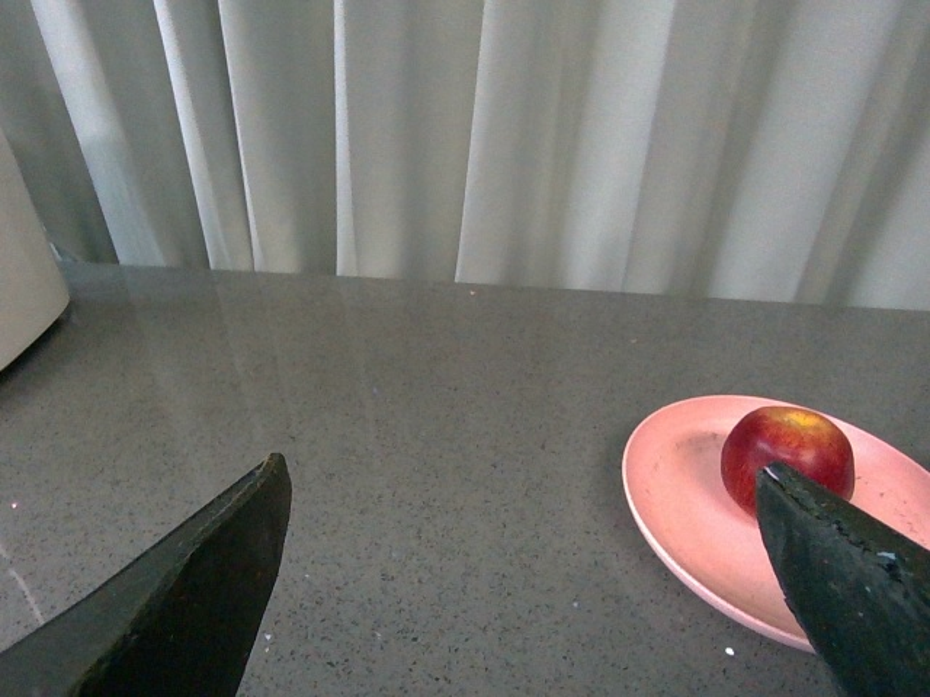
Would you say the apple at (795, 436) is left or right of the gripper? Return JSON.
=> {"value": "right"}
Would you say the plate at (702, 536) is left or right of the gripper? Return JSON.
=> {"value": "right"}
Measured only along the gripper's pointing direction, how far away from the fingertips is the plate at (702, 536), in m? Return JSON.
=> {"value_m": 0.198}
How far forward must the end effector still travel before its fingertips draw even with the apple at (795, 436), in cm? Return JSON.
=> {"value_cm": 21.6}
